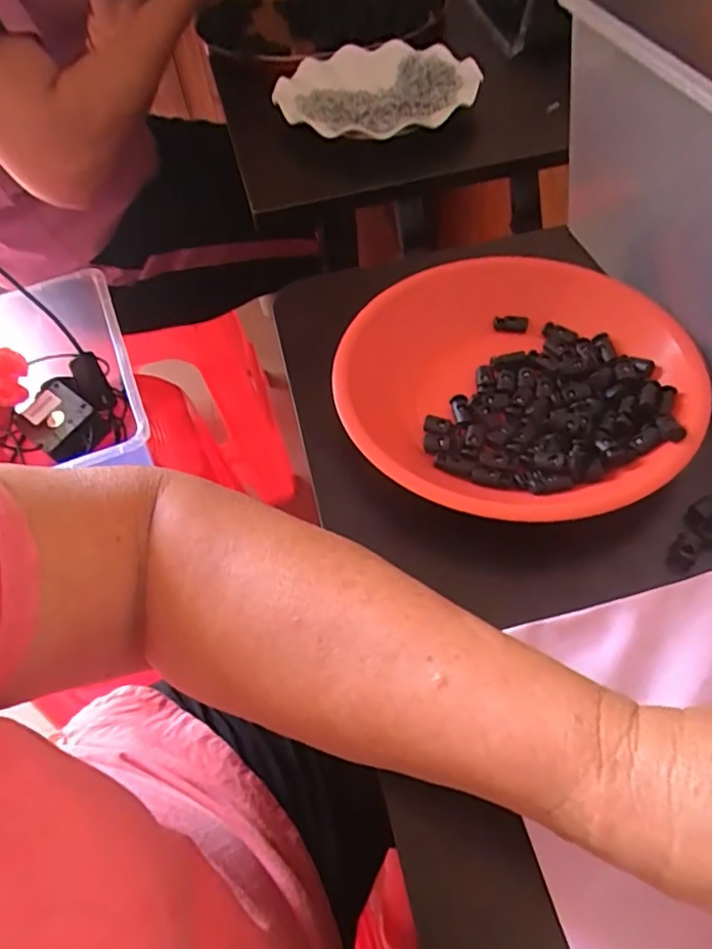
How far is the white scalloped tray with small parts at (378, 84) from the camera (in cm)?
56.5
